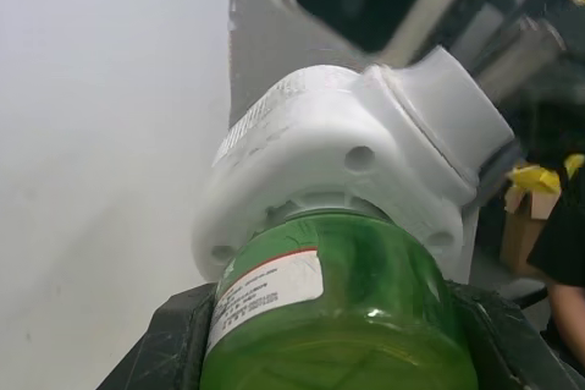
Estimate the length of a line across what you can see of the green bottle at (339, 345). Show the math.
Physical size ≈ 3.9 cm
Edges: (208, 345), (464, 345)
Size in pixels = 464 − 208 = 256 px
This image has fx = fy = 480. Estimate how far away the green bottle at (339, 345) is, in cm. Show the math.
Distance = focal length × physical size ÷ size in pixels = 480 × 3.9 ÷ 256 = 7.3 cm
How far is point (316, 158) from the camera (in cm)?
9.4
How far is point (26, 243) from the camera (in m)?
0.26
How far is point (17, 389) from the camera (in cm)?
25.0
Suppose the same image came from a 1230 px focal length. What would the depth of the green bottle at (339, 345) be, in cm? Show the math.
Distance = focal length × physical size ÷ size in pixels = 1230 × 3.9 ÷ 256 = 18.7 cm
